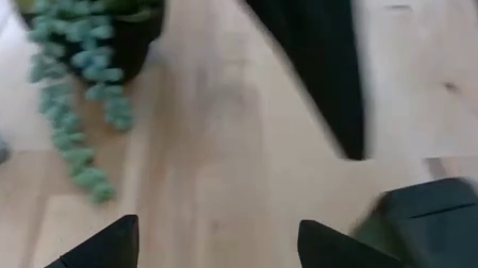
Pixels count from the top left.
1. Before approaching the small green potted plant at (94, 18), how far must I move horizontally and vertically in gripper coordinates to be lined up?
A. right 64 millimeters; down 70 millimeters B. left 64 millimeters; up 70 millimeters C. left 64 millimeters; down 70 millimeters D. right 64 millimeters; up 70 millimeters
B
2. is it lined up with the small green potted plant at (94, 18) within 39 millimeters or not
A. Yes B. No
B
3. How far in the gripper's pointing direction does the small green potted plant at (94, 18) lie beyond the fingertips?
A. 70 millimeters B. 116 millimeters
B
